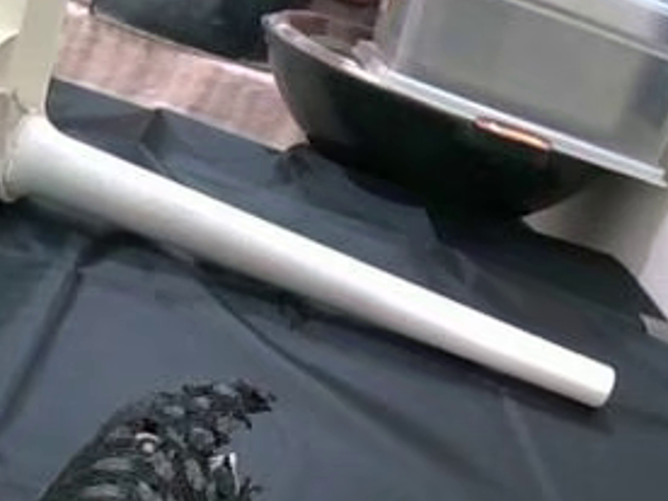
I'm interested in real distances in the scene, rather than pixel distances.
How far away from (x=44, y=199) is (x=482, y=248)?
0.367 meters

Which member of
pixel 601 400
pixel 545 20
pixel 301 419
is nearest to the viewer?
pixel 301 419

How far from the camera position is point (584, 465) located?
0.490 metres

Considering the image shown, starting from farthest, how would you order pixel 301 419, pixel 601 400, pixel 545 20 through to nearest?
pixel 545 20 → pixel 601 400 → pixel 301 419

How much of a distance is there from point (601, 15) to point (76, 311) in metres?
0.531

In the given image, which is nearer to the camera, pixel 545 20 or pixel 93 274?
pixel 93 274

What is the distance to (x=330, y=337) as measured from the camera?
1.773 feet

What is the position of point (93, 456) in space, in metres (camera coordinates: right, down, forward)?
(-0.020, 0.018, 0.085)

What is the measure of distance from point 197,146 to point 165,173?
9.3cm

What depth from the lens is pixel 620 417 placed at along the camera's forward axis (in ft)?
1.840

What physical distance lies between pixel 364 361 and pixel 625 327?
11.32 inches

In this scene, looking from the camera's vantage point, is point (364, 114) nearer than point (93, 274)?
No

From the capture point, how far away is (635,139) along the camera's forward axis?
0.852 metres

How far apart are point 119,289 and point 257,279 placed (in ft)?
0.279

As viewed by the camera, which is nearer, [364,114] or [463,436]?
[463,436]

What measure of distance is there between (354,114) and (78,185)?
1.225 ft

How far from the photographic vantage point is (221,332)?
0.505 m

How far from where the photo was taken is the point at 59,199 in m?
0.555

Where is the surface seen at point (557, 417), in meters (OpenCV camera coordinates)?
(0.126, 0.094, 0.533)

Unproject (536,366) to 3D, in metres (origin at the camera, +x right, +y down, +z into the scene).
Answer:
(0.118, 0.067, 0.556)

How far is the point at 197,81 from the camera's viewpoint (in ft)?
3.742

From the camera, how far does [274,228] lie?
0.562m

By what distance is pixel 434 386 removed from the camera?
522 mm
